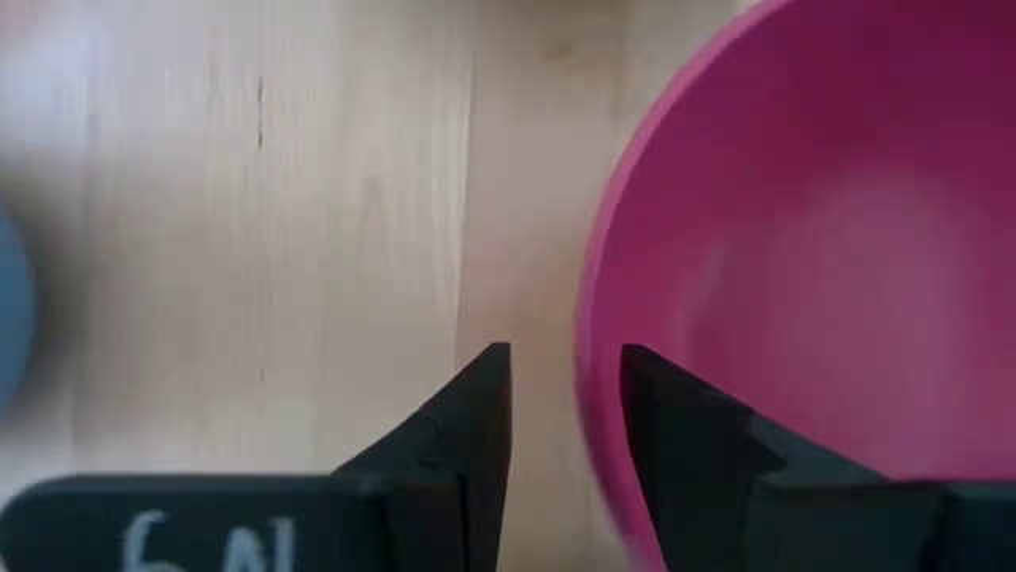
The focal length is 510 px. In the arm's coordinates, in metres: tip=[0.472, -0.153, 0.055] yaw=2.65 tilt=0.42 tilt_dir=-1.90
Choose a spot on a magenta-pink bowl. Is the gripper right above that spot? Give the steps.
Magenta-pink bowl: pixel (802, 253)
Where the gripper would land: (552, 349)
Offset right in the image ≈ 0.071 m
Offset up in the image ≈ 0.029 m
Image right, in the arm's axes = (cos(yaw), sin(yaw)) = (cos(2.65), sin(2.65)) = (-0.882, 0.472)
Image up, in the arm's axes = (-sin(yaw), cos(yaw)) = (-0.472, -0.882)
Move = offset right · image right + offset up · image up = 0.071 · (-0.882, 0.472) + 0.029 · (-0.472, -0.882) = (-0.076, 0.008) m
New position = tip + move = (0.472, -0.153) + (-0.076, 0.008) = (0.396, -0.145) m
Length of the move = √((-0.076)² + 0.008²) = 0.076 m
Lined up (within 0.02 m)? 0.076 ≥ 0.02, so no
